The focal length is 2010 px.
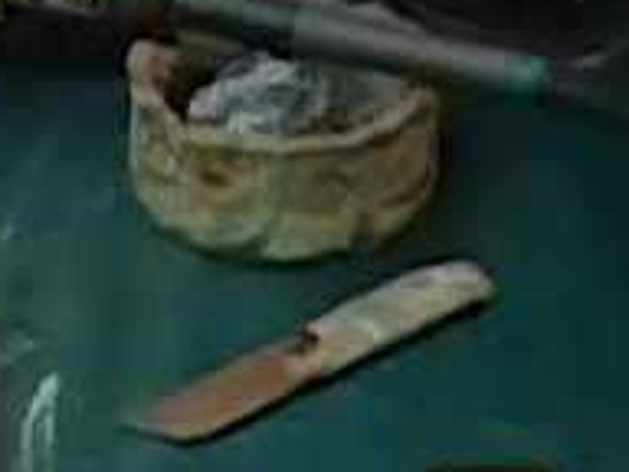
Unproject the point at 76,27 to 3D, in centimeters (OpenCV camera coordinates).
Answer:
(-7.2, -6.3, 61.1)

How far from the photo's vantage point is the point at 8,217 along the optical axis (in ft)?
1.81

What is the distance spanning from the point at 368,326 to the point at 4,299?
9.4 centimetres

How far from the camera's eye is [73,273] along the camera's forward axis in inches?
21.33

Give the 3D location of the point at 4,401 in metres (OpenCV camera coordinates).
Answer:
(-0.074, 0.040, 0.481)

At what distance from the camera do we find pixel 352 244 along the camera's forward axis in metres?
0.55

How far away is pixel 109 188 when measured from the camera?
0.57 meters

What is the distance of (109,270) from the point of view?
0.55 m

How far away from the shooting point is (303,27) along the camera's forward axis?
1.860 ft

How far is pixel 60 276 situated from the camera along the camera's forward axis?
0.54 meters

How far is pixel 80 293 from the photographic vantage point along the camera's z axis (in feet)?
1.75

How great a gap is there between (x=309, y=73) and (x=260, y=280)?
6.0 cm

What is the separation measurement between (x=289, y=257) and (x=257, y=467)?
91 millimetres

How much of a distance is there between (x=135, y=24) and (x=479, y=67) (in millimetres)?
104

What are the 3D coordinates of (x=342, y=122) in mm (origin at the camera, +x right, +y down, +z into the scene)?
(8, -32, 571)

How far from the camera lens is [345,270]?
53.9 centimetres

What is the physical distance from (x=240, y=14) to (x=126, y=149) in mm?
51

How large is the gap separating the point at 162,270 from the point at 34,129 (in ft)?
0.23
